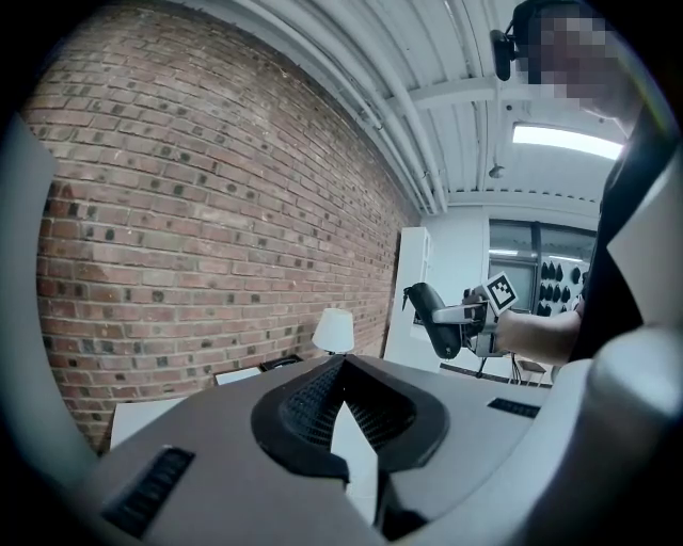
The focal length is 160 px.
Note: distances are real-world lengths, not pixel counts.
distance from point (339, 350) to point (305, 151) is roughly 41 inches
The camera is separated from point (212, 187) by 18 inches.
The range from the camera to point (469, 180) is 75 inches.
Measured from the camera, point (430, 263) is 76 inches away.
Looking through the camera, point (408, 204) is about 82 inches away.
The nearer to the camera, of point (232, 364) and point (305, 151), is point (232, 364).
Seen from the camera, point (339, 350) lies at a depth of 28 inches.
